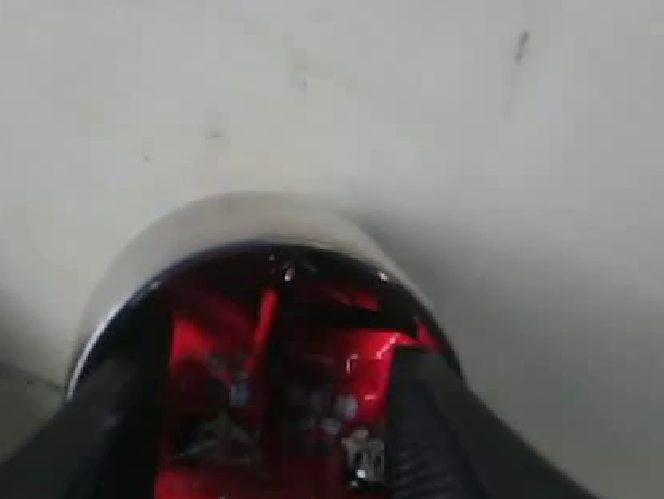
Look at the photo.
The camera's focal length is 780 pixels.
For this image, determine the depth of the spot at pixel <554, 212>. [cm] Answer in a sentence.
The depth of the spot at pixel <554, 212> is 21.3cm.

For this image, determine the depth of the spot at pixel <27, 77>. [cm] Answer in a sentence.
The depth of the spot at pixel <27, 77> is 18.5cm.

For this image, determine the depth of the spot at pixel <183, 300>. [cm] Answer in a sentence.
The depth of the spot at pixel <183, 300> is 13.0cm.

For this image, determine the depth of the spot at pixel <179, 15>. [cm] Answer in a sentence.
The depth of the spot at pixel <179, 15> is 18.9cm.

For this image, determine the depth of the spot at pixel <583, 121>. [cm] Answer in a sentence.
The depth of the spot at pixel <583, 121> is 21.1cm.

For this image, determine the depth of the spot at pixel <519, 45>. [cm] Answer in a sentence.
The depth of the spot at pixel <519, 45> is 20.5cm.

